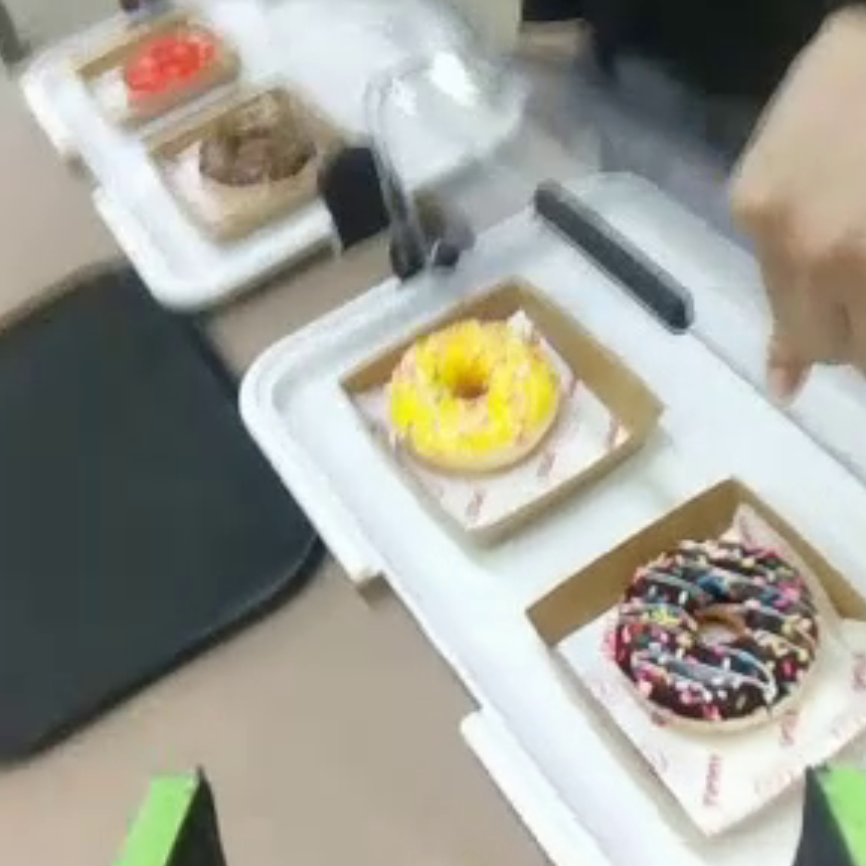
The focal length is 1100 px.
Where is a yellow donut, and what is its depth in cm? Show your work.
Pixel: (475, 393)
Opposite edges: (390, 396), (559, 396)
Size in pixels = 559 − 390 = 169 px
Real size ≈ 8.6 cm
Distance from the camera = focal length × real size ÷ size in pixels = 1100 × 8.6 ÷ 169 = 56.0 cm
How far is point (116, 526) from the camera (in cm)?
60.3
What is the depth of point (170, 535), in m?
0.590
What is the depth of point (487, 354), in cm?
56.1
